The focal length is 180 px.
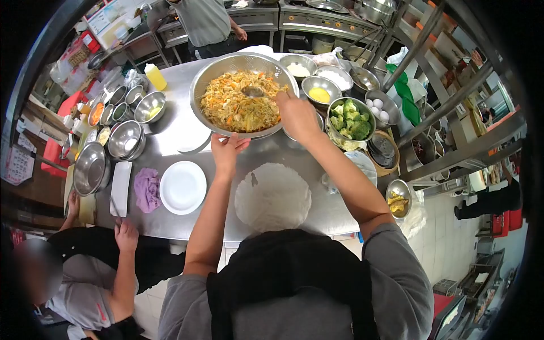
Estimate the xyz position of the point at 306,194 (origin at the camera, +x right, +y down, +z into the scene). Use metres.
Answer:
(0.133, 0.058, 0.575)

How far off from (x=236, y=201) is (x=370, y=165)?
1.568 ft

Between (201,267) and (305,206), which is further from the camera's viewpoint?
(305,206)

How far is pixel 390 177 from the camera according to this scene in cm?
59.6

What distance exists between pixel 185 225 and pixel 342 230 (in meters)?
0.54

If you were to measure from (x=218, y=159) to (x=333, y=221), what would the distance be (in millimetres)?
418

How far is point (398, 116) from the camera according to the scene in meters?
0.57

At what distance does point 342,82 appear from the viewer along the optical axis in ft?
2.11

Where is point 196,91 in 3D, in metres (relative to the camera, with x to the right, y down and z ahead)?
(-0.223, -0.273, 0.477)

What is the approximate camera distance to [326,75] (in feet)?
2.16

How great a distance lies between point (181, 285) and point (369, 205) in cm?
38.4

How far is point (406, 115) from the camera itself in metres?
0.53

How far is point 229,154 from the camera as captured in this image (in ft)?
1.31

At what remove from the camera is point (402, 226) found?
647 millimetres

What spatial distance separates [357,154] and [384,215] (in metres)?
0.30

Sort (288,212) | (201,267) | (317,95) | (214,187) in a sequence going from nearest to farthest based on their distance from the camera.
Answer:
(201,267) → (214,187) → (288,212) → (317,95)

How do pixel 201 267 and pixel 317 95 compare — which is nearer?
pixel 201 267

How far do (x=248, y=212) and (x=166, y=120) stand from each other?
525 millimetres

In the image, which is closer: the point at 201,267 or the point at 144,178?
the point at 201,267

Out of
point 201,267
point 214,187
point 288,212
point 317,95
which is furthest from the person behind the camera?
point 317,95

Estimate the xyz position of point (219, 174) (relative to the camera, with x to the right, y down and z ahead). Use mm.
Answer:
(-107, -5, 382)

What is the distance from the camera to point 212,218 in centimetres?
35.2

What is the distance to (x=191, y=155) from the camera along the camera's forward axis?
61.4 centimetres
